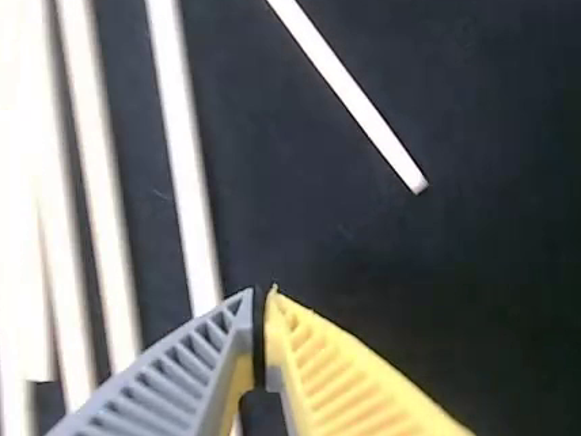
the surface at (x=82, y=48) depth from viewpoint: 17.6 cm.
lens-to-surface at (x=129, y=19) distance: 17.7 cm.
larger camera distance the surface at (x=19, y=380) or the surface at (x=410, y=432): The surface at (x=19, y=380).
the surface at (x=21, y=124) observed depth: 17.5 cm.
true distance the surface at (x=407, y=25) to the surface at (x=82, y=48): 9.2 cm.
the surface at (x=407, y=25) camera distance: 17.0 cm.
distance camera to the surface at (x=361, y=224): 16.4 cm.
